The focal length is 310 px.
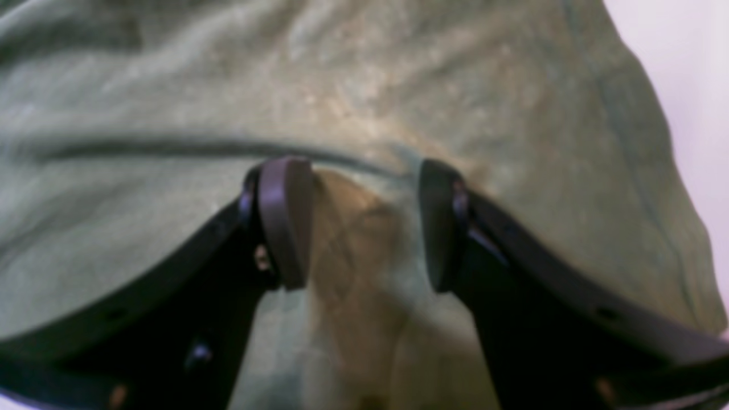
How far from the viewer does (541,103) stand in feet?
0.36

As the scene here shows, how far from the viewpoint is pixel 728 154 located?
0.389ft

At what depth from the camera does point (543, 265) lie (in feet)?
0.21

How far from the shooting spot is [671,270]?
10.4 cm

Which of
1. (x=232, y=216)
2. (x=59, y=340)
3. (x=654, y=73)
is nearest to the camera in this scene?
(x=59, y=340)

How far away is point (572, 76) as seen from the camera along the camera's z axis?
0.11m

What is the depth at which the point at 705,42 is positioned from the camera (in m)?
0.12

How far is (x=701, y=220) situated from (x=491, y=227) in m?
0.10

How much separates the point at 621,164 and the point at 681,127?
0.04m

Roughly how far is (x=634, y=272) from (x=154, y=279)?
5.52 inches

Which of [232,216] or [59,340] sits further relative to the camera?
[232,216]

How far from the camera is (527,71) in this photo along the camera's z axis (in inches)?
4.30

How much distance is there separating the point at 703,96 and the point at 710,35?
0.079 feet

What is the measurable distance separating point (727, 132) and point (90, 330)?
203 mm

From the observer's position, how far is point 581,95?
0.11 metres

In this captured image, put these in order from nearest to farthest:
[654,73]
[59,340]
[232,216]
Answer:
[59,340]
[232,216]
[654,73]

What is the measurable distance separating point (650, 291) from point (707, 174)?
5.6 centimetres

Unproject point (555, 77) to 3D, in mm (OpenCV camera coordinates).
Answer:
(67, -45, 110)

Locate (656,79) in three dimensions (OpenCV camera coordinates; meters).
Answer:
(0.111, -0.048, 0.117)

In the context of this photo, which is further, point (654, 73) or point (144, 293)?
point (654, 73)

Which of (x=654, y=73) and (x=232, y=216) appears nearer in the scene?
(x=232, y=216)

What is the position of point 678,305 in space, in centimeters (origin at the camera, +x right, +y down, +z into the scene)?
(10.6, 3.4, 10.4)

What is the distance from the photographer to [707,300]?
0.345 feet
